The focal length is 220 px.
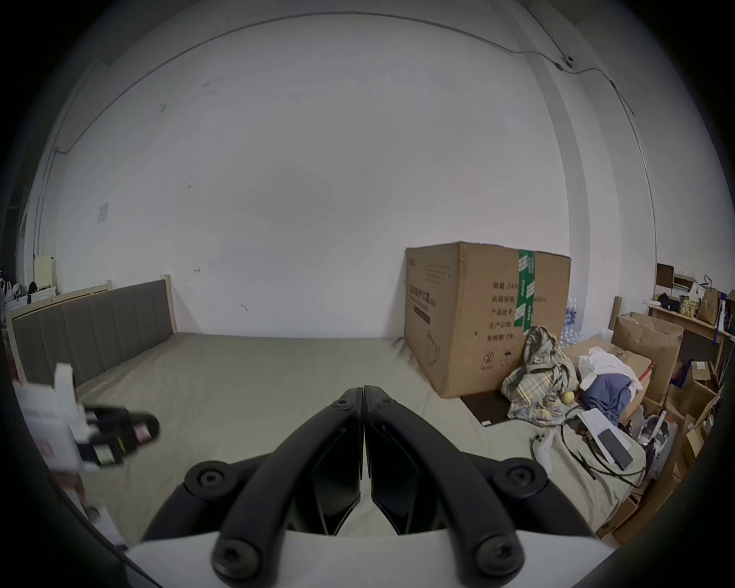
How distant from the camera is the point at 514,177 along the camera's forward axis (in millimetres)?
1077

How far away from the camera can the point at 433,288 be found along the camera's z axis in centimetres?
78.2

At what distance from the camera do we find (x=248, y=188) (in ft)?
3.343

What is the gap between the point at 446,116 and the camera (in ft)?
3.263

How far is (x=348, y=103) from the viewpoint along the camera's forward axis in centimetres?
95.8

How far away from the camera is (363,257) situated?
1.129 m

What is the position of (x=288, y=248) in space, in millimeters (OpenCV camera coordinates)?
(-421, -248, 1096)

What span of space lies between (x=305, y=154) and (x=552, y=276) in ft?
4.272

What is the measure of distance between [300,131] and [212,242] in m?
0.826

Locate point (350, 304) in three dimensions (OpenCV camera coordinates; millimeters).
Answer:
(-96, 51, 1169)

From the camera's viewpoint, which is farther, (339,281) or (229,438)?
(339,281)

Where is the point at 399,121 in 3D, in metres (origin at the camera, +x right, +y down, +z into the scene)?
(0.184, -1.002, 0.996)

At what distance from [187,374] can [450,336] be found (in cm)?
101.1

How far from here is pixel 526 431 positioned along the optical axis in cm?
42.3

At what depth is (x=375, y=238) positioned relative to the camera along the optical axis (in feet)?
3.659

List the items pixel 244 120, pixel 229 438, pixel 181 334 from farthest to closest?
pixel 181 334
pixel 244 120
pixel 229 438

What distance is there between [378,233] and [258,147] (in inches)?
34.68

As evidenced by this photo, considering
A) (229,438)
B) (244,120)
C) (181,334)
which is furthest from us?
(181,334)

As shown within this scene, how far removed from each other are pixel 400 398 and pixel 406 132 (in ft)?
4.332

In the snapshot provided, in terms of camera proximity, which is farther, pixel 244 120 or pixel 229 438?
pixel 244 120

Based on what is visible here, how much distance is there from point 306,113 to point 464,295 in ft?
4.246

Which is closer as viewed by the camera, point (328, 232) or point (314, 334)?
point (328, 232)

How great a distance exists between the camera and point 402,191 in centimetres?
107.6
